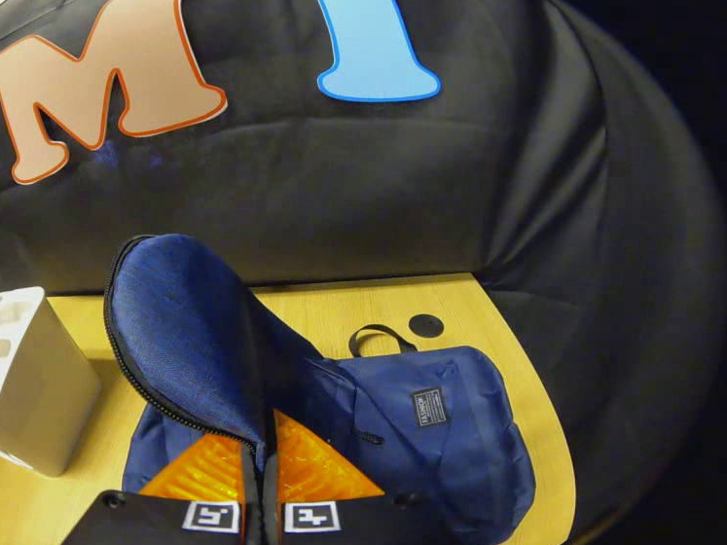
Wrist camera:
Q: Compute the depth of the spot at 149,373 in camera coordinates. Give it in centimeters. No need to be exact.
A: About 8 cm
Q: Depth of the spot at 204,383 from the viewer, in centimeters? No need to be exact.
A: About 9 cm
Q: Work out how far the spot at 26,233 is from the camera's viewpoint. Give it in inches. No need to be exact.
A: About 12 in
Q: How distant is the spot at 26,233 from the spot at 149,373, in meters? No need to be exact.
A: About 0.57 m
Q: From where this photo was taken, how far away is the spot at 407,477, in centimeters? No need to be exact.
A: About 23 cm
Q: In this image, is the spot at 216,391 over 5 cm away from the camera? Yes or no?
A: Yes
